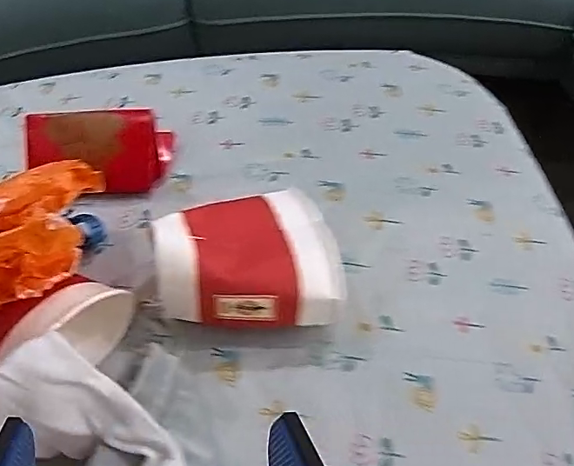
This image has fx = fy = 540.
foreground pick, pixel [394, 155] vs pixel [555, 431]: pixel [555, 431]
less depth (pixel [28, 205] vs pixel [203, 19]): pixel [28, 205]
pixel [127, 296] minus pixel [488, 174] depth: -9.5 centimeters
